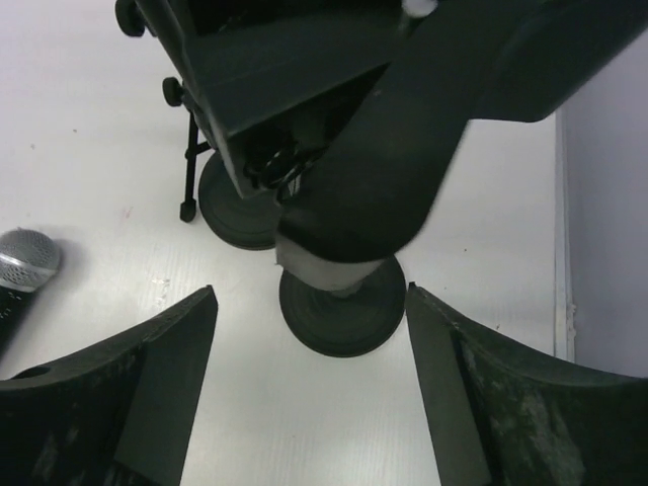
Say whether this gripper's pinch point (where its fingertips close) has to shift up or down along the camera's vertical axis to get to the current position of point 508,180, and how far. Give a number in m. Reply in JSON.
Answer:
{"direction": "up", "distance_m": 0.079}

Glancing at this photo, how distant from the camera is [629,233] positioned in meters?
0.314

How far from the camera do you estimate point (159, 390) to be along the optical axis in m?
0.099

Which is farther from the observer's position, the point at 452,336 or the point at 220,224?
the point at 220,224

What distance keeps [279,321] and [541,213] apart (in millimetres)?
255

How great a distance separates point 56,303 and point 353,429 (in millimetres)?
287

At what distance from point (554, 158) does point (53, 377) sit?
1.354ft

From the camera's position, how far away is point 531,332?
1.106 feet

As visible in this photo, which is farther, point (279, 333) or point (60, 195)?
point (60, 195)

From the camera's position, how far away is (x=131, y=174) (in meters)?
0.381

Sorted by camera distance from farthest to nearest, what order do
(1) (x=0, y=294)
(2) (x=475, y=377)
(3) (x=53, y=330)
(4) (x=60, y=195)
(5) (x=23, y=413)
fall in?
(4) (x=60, y=195), (3) (x=53, y=330), (1) (x=0, y=294), (2) (x=475, y=377), (5) (x=23, y=413)

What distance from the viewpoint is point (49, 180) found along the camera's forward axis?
38.3 centimetres

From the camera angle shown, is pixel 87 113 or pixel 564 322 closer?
pixel 564 322

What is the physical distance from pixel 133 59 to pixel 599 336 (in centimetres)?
51.3

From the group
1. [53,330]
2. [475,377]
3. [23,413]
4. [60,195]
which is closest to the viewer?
[23,413]

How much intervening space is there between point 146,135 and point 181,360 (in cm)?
33.8

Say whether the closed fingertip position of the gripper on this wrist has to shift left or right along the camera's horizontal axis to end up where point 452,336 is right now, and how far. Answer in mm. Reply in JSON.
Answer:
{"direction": "right", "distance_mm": 37}

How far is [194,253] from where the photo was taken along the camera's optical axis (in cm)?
36.2

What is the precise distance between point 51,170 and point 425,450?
1.408ft

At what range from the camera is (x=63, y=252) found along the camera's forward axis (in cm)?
36.7

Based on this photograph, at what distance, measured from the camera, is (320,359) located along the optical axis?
339 mm

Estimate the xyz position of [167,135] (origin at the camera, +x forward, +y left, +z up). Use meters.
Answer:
(0.388, 0.156, 0.108)

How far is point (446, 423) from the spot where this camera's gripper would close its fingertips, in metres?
0.065

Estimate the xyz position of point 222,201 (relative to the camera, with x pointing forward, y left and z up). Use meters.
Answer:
(0.355, 0.093, 0.039)

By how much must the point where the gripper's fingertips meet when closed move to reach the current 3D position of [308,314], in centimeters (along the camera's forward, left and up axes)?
(18.5, 0.9, -3.8)

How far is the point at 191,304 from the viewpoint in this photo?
125 mm

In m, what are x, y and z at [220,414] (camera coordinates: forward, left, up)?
(0.332, 0.090, -0.142)
